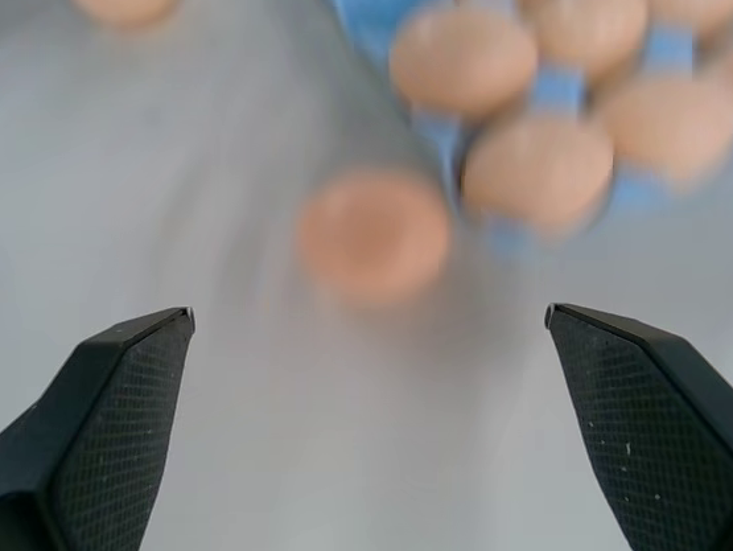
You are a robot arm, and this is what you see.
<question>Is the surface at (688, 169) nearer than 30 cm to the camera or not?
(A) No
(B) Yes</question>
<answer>(B) Yes</answer>
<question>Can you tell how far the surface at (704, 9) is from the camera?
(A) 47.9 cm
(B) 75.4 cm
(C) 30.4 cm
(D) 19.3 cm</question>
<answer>(D) 19.3 cm</answer>
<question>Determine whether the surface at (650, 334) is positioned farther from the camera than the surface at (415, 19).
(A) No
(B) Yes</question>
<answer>(A) No</answer>
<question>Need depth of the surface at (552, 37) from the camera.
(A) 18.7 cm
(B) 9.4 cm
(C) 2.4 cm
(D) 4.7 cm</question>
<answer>(A) 18.7 cm</answer>
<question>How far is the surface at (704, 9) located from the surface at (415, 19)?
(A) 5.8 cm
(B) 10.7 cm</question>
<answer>(B) 10.7 cm</answer>
